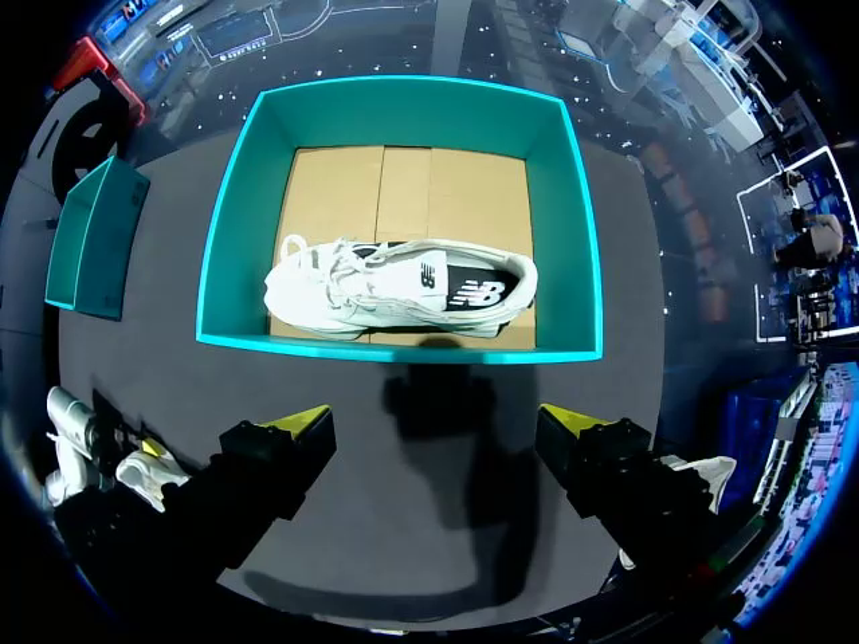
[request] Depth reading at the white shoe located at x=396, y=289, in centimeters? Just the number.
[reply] 24.7
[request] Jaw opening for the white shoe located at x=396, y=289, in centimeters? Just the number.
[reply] 7.9
